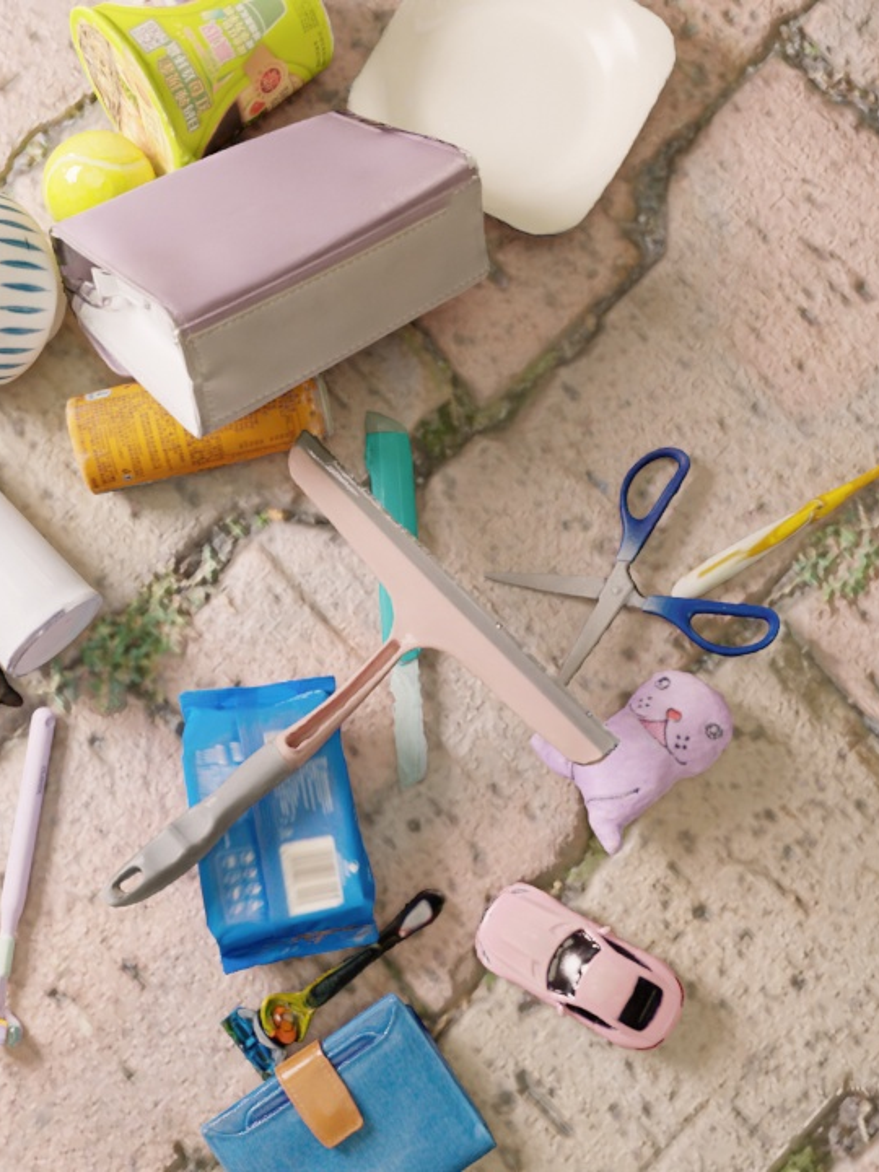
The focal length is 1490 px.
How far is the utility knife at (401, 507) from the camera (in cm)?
86.8
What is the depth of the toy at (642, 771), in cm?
84.8
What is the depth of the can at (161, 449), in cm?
85.5
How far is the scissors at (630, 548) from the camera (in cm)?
86.5
